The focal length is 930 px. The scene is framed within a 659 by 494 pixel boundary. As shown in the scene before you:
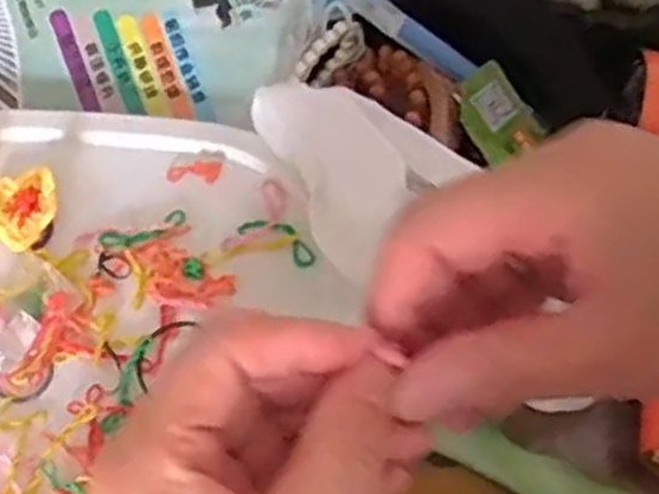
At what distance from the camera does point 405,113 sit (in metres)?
0.43

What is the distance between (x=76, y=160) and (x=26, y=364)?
4.34 inches

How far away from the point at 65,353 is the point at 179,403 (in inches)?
7.12

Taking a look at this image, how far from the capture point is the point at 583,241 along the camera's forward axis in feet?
0.78

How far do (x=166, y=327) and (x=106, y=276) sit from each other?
0.123 feet

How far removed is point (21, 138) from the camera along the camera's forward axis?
440 millimetres

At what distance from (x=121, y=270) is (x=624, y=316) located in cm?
24.1

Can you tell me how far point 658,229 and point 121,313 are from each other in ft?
0.80

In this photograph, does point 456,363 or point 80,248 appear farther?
point 80,248

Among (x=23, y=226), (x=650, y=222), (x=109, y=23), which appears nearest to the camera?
(x=650, y=222)

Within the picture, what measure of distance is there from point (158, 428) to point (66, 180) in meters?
0.24

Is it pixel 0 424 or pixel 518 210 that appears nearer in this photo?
pixel 518 210

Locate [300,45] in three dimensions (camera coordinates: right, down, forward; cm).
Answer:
(-1.6, -10.0, 46.6)

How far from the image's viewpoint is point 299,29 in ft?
1.54

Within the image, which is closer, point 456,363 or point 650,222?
point 650,222

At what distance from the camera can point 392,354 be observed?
0.25 meters

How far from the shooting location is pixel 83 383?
0.38 meters

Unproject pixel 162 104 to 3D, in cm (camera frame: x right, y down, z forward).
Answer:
(-8.6, -7.4, 47.2)

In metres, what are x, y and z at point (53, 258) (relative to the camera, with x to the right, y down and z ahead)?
(-0.127, 0.006, 0.415)

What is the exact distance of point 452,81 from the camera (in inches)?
18.51

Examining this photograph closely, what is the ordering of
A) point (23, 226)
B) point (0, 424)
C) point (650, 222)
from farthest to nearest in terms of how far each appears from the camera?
point (23, 226), point (0, 424), point (650, 222)

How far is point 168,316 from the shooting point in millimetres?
407

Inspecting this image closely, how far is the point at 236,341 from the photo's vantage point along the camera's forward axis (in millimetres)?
236
